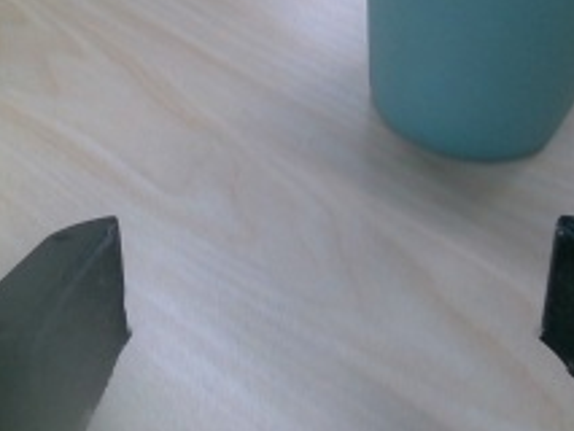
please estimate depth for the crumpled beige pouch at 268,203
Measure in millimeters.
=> Not in the image.
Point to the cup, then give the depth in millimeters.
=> 505,14, 147 mm
